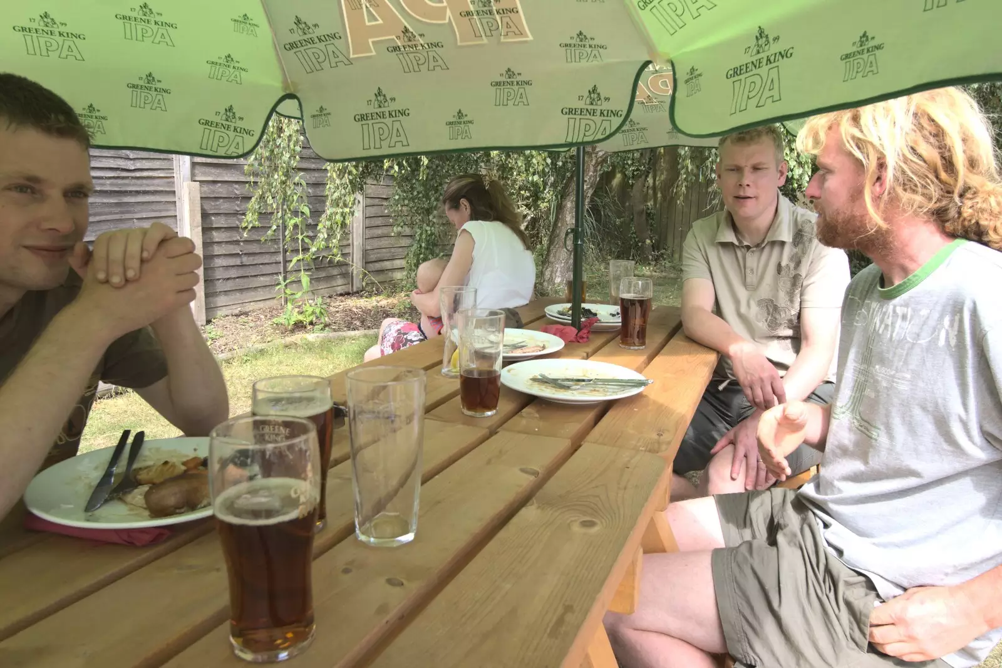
Q1. Guess the length of the half-full beer glass located at x=267, y=529. [millimetres] A rough figure will do.
A1. 172mm

Q2. Roughly how far is the white plate located at x=84, y=474 from the red napkin located at x=99, y=532 in the actual scene, in millimetres? A rough figure will do.
A2. 123mm

Q3. the depth at the leftover food on plate located at x=170, y=487, in millimetres? A rough figure will do.
A3. 738mm

Q4. The fork located at x=592, y=382 or the white plate located at x=84, y=474, which one's closer?
A4. The white plate

Q5. Give me the depth of the red napkin located at x=99, y=532. [millimetres] A rough figure will do.
A5. 705mm

